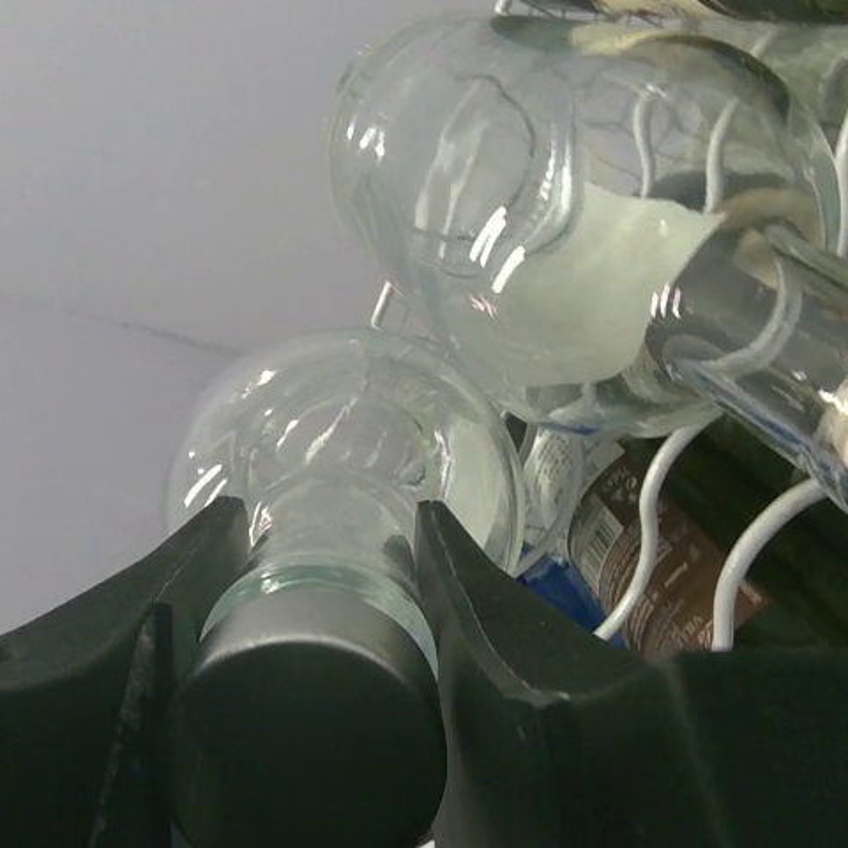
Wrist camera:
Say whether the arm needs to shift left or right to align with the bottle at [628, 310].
right
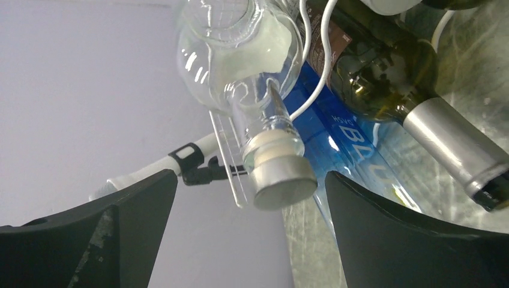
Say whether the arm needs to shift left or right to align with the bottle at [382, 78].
right
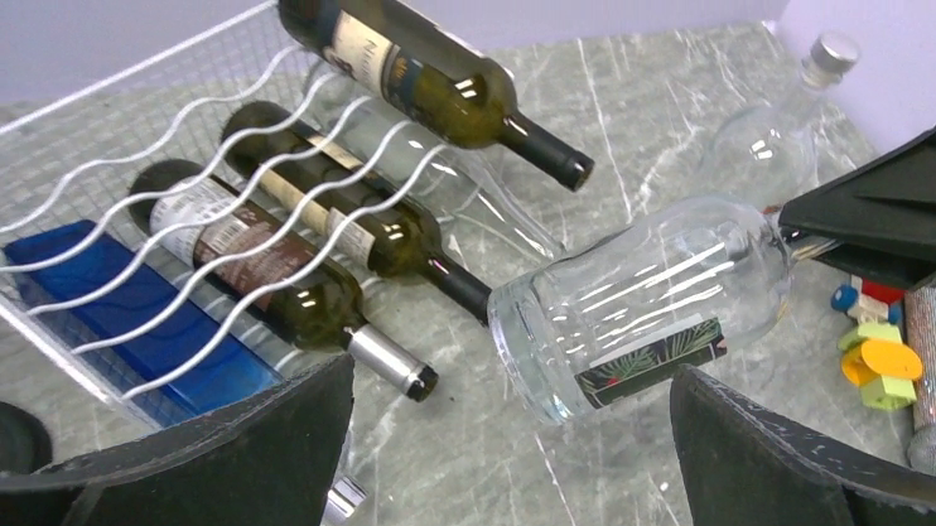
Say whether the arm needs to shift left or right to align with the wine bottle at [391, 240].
left
